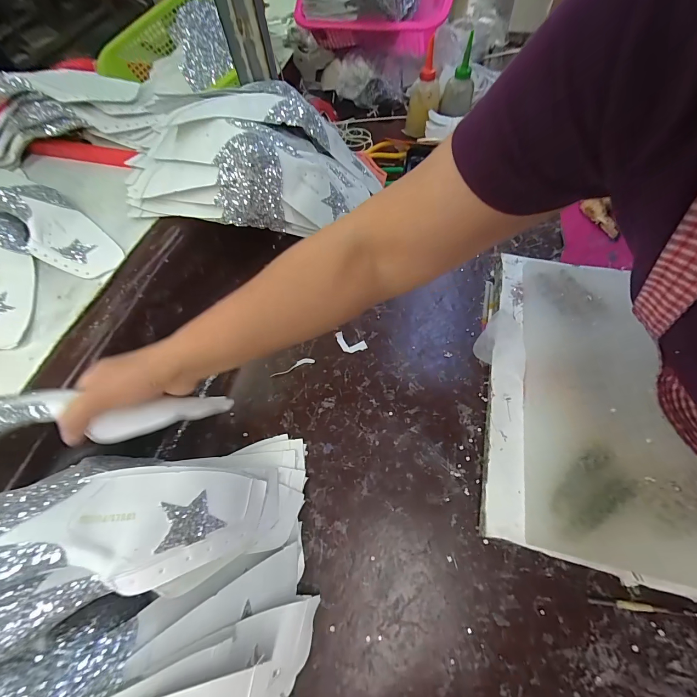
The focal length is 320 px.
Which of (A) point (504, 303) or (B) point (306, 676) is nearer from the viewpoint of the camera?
(B) point (306, 676)

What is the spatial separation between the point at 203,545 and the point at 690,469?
47.6cm

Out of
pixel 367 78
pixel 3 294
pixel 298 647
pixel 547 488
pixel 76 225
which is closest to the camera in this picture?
pixel 298 647

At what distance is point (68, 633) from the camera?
0.775 feet

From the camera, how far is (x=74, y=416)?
0.278 meters

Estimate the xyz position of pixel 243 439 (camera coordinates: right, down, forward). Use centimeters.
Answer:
(-13.3, 11.6, 41.4)

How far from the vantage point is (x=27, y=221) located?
0.482 metres

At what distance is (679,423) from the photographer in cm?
28.1

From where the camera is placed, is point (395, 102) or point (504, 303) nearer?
point (504, 303)

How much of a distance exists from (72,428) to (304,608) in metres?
0.266

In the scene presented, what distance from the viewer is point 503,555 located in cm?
34.6

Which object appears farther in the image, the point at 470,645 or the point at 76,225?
the point at 76,225

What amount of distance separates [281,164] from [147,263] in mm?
236

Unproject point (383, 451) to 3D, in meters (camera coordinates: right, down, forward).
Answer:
(0.043, 0.127, 0.401)

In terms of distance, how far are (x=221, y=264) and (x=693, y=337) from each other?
22.80 inches

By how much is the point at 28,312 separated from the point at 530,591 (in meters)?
0.692

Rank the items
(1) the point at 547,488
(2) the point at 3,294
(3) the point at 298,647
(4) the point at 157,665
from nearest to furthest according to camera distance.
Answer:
(4) the point at 157,665 → (3) the point at 298,647 → (1) the point at 547,488 → (2) the point at 3,294

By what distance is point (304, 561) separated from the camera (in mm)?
350

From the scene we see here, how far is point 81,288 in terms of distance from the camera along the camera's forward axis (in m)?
0.458

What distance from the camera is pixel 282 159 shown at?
45.4 cm

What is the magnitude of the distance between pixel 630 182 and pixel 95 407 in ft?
1.381

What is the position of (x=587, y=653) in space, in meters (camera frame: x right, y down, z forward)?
(0.226, 0.288, 0.307)

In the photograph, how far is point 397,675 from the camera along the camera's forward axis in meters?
0.306
